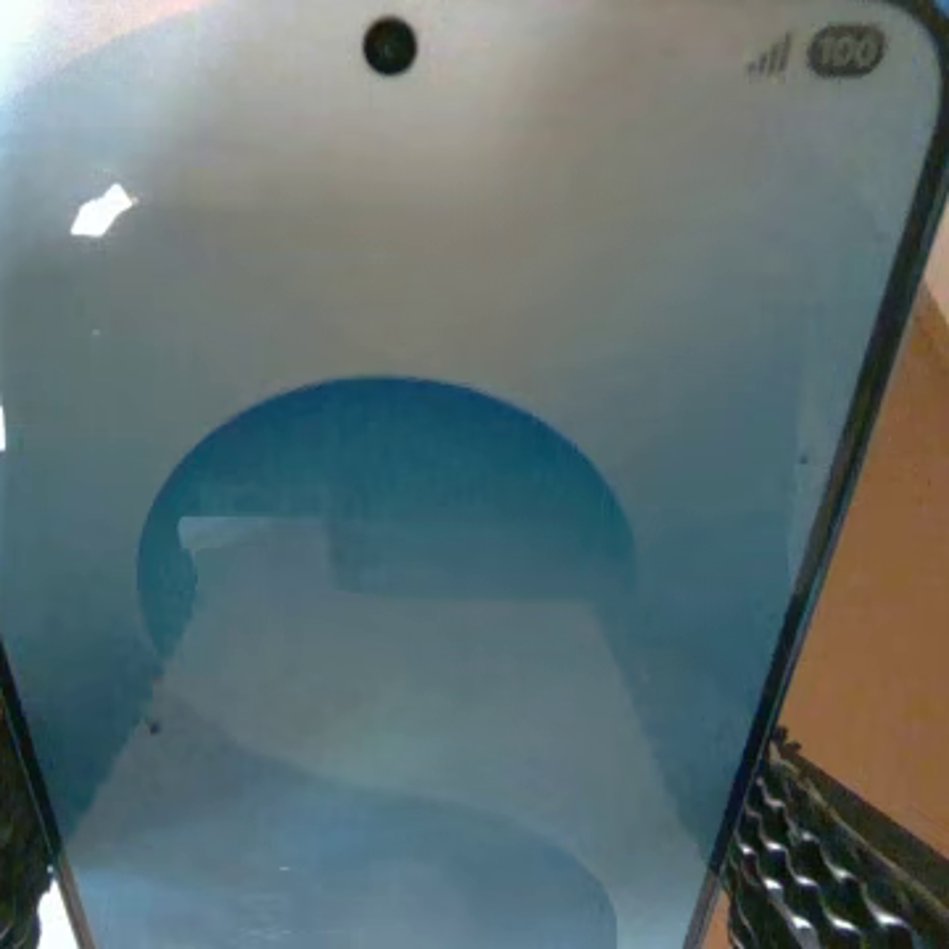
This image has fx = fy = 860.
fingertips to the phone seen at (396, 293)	5.8cm
